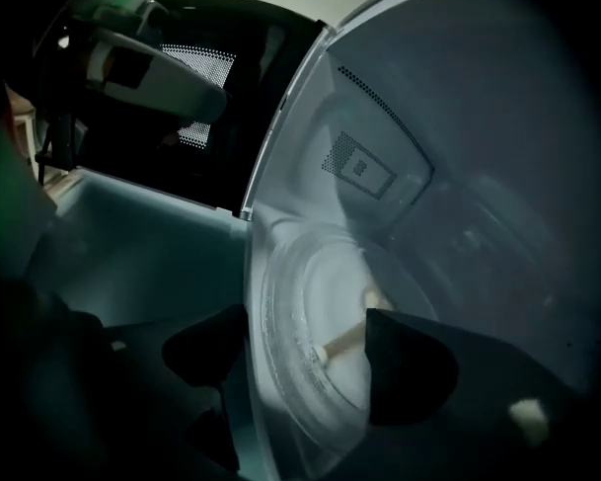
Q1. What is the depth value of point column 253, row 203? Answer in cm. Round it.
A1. 18 cm

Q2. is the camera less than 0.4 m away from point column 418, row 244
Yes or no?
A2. Yes

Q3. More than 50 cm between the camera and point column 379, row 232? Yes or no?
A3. No

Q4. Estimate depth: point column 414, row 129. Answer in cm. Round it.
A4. 13 cm

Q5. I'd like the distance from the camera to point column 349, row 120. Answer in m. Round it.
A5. 0.14 m

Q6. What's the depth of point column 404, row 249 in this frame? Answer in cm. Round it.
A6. 25 cm

